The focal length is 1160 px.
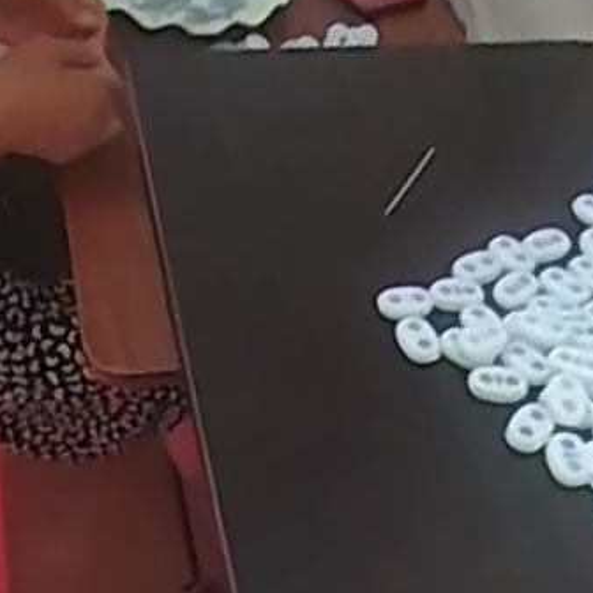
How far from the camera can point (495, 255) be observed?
51.0cm

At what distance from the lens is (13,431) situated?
38.80 inches

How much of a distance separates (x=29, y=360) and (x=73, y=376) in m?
0.038

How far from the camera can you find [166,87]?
0.968 meters

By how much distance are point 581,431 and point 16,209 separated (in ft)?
2.333

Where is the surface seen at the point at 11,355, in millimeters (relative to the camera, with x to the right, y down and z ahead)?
(-230, 48, 921)

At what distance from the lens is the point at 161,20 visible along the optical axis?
1.067 metres

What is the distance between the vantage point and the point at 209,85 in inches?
38.11

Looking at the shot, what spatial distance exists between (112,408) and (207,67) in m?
0.295

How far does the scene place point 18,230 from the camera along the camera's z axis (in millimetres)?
1062

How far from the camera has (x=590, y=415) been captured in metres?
0.443

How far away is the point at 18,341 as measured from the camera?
921 mm

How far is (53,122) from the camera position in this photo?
836 millimetres

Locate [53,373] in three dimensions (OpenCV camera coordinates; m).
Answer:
(-0.195, 0.062, 0.918)

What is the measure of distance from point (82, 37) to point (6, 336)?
0.243 metres

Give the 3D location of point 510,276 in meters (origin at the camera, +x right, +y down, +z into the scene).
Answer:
(0.092, -0.008, 0.503)
